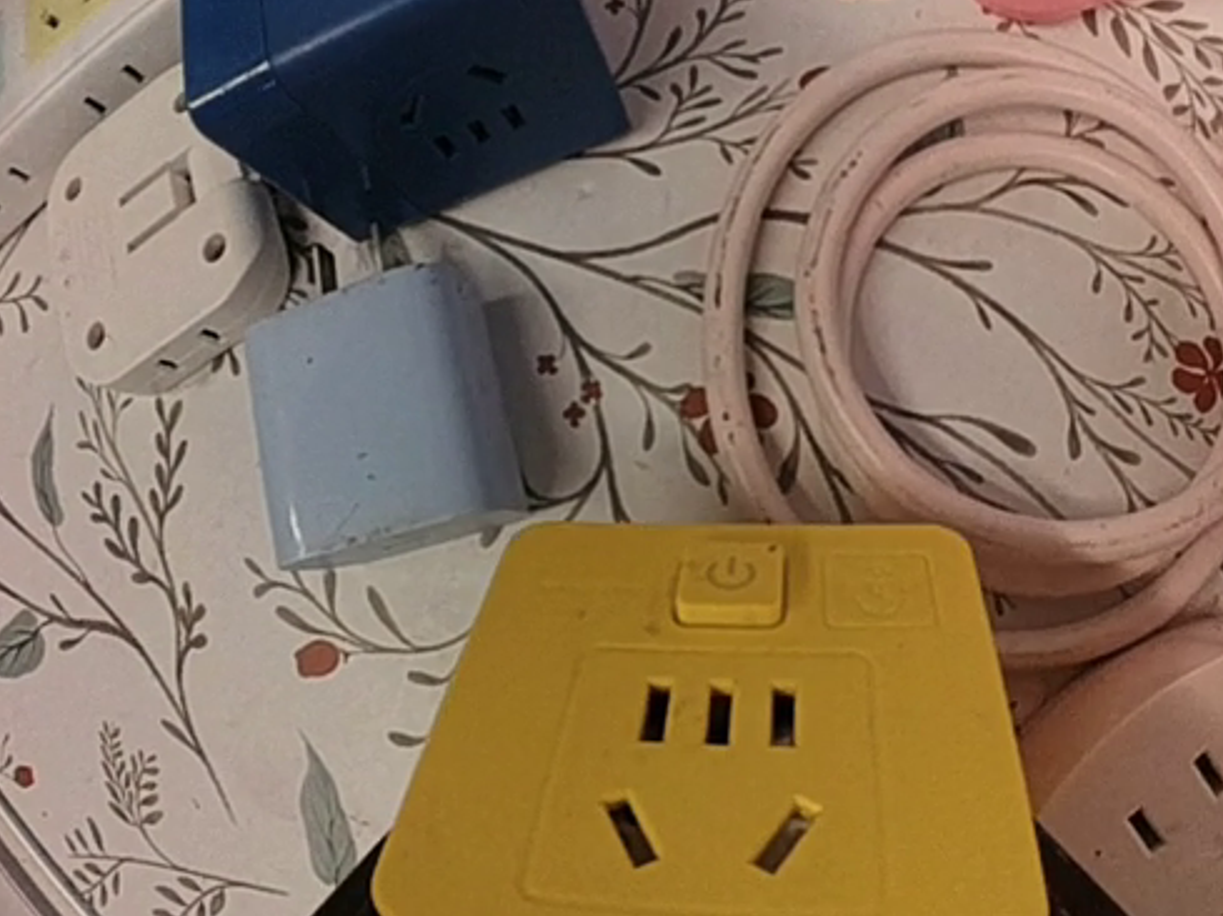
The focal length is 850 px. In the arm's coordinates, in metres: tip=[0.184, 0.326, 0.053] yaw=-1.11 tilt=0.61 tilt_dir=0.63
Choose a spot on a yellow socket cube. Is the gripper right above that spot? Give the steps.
Yellow socket cube: at (714, 772)
Where the gripper would land: (715, 851)
Offset right in the image ≈ 0.004 m
Offset up in the image ≈ 0.016 m
Image right, in the arm's axes = (cos(yaw), sin(yaw)) = (cos(-1.11), sin(-1.11)) = (0.445, -0.896)
Image up, in the arm's axes = (-sin(yaw), cos(yaw)) = (0.896, 0.445)
Move = offset right × image right + offset up × image up = 0.004 × (0.445, -0.896) + 0.016 × (0.896, 0.445) = (0.016, 0.004) m
Goal = tip + move = (0.184, 0.326) + (0.016, 0.004) = (0.200, 0.330) m
Length of the move = √(0.016² + 0.004²) = 0.016 m
Lined up (within 0.02 m)? 0.016 < 0.02, so yes
